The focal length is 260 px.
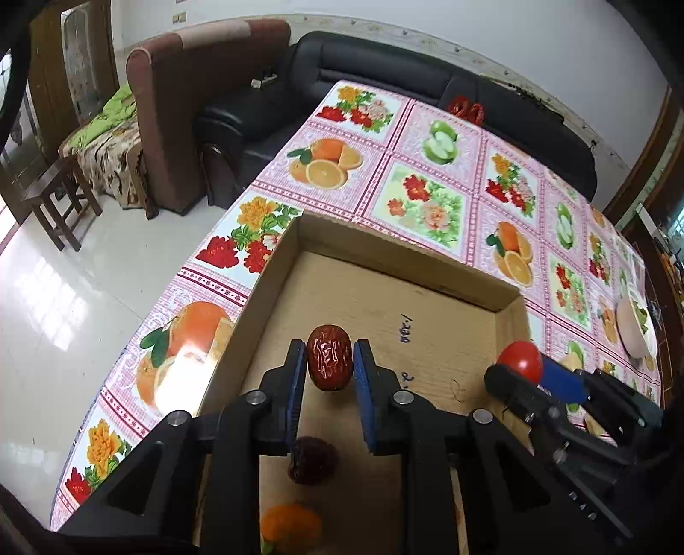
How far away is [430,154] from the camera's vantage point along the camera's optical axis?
295 mm

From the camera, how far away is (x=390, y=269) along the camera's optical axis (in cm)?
20.8

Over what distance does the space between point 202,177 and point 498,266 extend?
1.35 meters

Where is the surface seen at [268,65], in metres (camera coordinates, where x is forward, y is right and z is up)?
(1.044, -0.326, 1.163)

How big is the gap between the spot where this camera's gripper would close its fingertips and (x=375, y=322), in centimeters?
6.8

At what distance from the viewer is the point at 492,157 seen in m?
0.30

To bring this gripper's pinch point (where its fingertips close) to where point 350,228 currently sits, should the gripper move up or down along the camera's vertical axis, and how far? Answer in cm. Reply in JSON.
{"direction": "up", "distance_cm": 7.2}

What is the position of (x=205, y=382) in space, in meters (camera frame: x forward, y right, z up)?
(0.150, -0.081, -0.067)

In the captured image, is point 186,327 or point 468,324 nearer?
point 186,327

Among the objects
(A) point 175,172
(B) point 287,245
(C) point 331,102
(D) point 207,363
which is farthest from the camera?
(A) point 175,172

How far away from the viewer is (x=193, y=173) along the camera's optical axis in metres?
1.11

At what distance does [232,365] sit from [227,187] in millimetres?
1211

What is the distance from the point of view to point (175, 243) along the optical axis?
114.1cm

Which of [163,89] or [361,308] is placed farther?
[163,89]

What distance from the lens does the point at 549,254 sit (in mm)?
267

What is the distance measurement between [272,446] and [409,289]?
172mm

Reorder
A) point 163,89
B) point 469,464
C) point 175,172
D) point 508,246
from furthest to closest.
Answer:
1. point 175,172
2. point 163,89
3. point 508,246
4. point 469,464

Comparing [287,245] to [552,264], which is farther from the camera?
[552,264]

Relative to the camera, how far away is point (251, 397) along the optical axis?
7.9 centimetres

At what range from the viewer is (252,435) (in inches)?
2.53

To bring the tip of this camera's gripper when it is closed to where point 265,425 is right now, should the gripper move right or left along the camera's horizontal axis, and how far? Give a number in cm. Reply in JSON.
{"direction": "left", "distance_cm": 1.9}

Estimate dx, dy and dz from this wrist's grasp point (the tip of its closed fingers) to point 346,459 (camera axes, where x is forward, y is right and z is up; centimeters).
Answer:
(0.5, 1.1, -7.6)

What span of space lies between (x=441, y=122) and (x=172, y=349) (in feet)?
1.37

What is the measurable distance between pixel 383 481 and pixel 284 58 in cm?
164.1

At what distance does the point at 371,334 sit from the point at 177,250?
122.5 centimetres

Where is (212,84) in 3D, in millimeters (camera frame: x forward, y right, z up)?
(850, -522, 876)

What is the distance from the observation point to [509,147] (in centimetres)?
31.0
